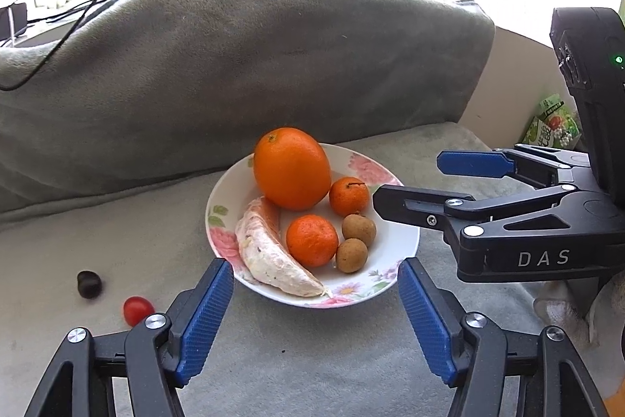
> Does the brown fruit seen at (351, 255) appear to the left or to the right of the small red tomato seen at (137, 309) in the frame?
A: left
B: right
B: right
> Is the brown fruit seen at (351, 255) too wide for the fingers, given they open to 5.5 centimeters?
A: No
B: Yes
A: No
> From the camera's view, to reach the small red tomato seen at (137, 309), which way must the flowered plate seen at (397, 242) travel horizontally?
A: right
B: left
B: left
